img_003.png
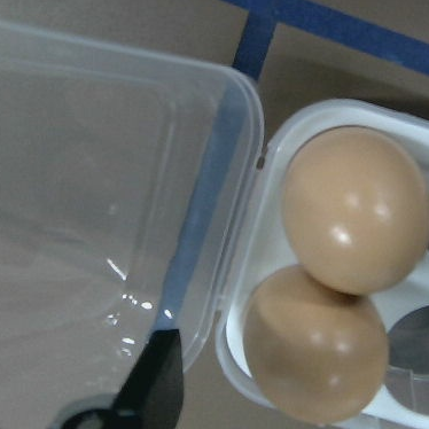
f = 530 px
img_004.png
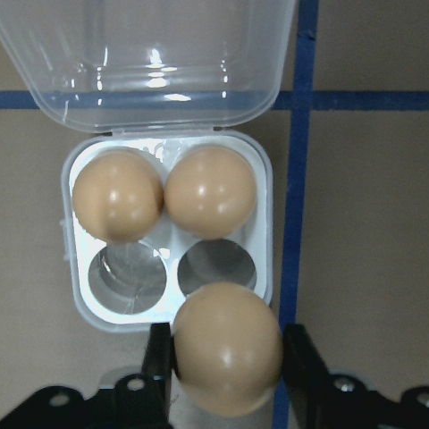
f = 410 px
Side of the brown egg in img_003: right.
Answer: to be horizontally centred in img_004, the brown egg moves right.
